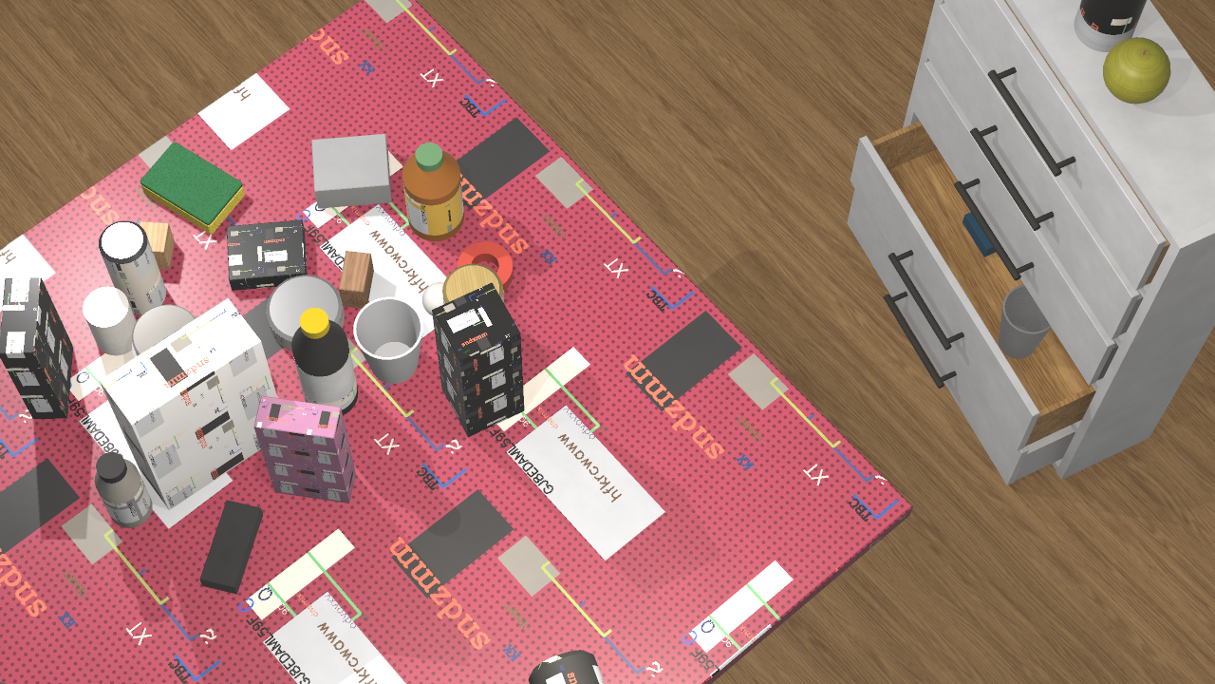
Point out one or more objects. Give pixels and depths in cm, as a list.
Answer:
- box (266, 254): 259.1 cm
- block (356, 279): 255.8 cm

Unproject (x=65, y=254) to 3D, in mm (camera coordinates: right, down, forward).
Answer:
(-622, -101, 2617)

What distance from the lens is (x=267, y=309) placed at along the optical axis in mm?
2555

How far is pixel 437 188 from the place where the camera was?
99.79 inches

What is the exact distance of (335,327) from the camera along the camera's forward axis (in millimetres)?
2416

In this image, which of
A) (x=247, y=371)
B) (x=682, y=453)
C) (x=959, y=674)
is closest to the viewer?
(x=247, y=371)

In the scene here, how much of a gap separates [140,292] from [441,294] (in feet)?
1.097

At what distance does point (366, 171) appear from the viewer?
2.621m

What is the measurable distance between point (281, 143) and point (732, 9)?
1325 mm

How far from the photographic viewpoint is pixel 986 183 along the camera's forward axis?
10.607 ft

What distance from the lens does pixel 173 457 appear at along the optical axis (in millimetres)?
2389

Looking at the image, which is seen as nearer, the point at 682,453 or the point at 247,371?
the point at 247,371

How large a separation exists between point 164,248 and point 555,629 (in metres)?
0.623

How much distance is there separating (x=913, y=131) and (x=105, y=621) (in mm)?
1535

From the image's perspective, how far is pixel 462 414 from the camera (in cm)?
248.8

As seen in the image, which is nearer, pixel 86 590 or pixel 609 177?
pixel 86 590

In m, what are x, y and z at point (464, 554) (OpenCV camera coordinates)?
(-0.155, 0.230, 2.467)

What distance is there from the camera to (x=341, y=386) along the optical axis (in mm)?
2471
